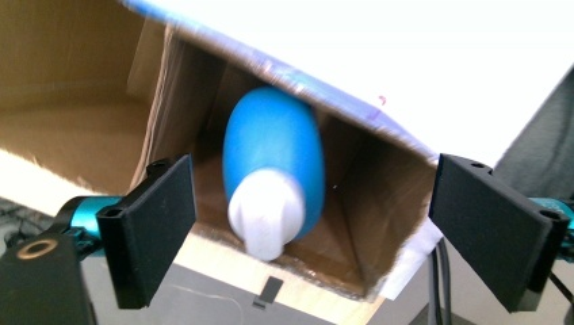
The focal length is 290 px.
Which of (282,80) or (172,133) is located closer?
(282,80)

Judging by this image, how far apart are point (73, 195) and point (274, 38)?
0.304 meters

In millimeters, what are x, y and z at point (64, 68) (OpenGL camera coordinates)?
(-158, 67, -207)

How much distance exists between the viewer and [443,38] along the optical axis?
0.273m

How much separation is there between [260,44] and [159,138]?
160 millimetres

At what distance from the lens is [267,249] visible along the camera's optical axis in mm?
131

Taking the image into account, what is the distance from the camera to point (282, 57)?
0.285 m

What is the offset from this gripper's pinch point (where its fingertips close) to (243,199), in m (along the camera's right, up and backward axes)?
(-0.028, -0.008, -0.010)

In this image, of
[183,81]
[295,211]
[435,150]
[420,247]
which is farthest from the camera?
[420,247]

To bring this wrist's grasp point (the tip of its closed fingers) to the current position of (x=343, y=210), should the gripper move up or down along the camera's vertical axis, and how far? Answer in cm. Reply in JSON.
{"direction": "down", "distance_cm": 3.6}

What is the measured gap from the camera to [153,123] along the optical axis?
15.4 centimetres

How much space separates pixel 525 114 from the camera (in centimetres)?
29.3

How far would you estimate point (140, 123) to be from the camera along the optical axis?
0.245 meters

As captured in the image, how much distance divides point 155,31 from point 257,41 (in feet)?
0.335

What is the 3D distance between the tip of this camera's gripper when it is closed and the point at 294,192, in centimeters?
1.5

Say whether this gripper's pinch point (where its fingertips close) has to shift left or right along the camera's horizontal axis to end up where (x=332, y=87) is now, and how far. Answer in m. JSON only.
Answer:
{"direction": "right", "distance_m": 0.035}

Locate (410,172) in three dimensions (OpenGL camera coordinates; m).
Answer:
(0.077, -0.006, -0.182)

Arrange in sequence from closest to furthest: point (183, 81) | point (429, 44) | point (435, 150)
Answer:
point (183, 81)
point (429, 44)
point (435, 150)

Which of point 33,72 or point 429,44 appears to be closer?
point 33,72

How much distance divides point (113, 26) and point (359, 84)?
0.224m

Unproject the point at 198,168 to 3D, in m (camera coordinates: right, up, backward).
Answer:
(-0.068, -0.005, -0.225)

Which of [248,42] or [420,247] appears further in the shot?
[420,247]

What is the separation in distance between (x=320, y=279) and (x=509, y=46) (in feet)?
0.910

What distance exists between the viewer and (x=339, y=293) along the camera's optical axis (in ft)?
0.578

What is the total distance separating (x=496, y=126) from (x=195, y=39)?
1.001 feet

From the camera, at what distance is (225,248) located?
0.382m

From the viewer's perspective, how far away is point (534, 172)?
0.379 m
